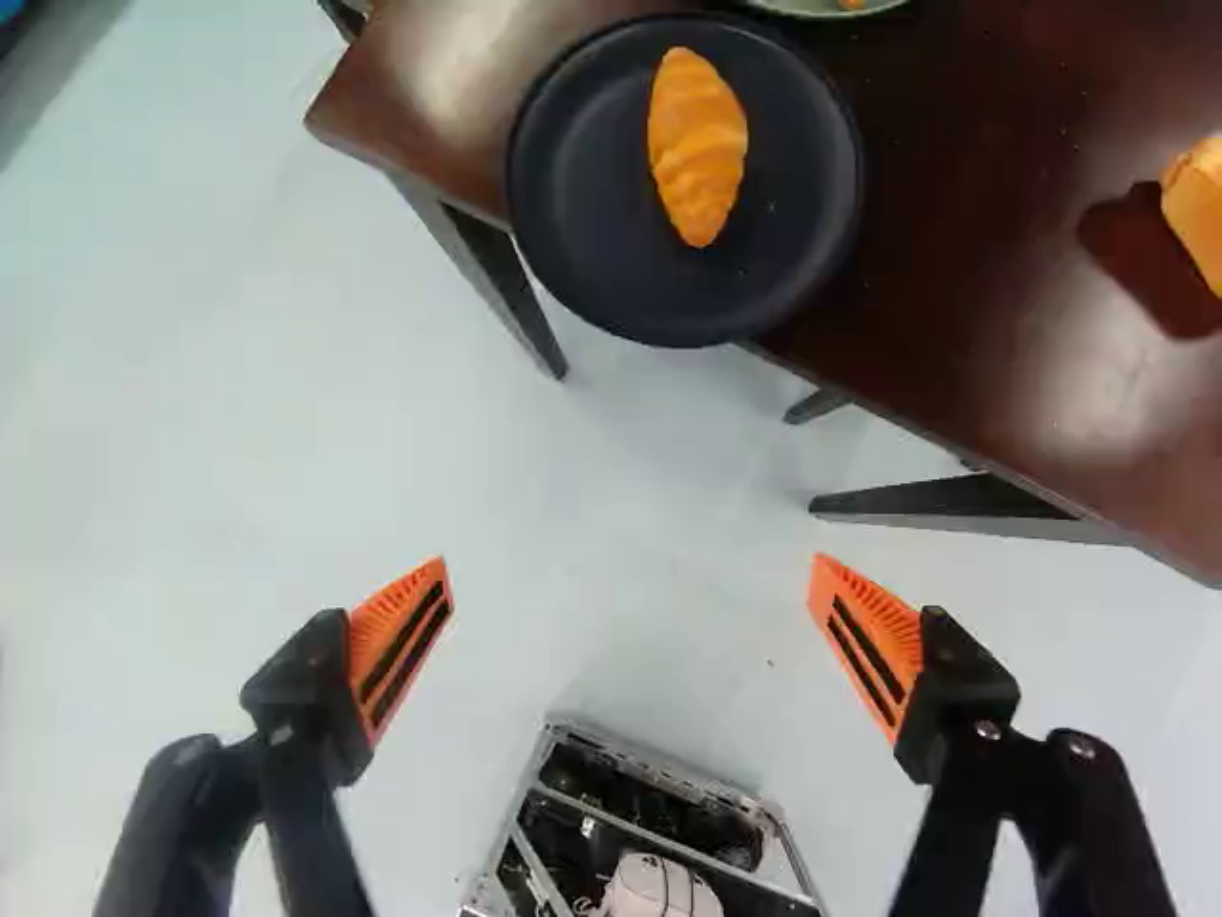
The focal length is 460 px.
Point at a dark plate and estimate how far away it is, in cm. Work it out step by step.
Location: (585, 239)
Edge pixels: (509, 202), (863, 158)
Span in the image = √((863 - 509)² + (202 - 158)²) = 357 px
Actual span ≈ 25.2 cm
Depth = focal length · actual span / span in the image = 460 · 25.2 / 357 = 32.5 cm
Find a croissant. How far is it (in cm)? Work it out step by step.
Location: (697, 149)
Edge pixels: (696, 52), (696, 247)
Span in the image = 247 - 52 = 195 px
Actual span ≈ 13.3 cm
Depth = focal length · actual span / span in the image = 460 · 13.3 / 195 = 31.4 cm
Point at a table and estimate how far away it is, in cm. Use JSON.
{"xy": [917, 285], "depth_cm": 33.1}
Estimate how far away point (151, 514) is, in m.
1.073
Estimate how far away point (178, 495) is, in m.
1.074
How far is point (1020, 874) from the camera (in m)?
0.959
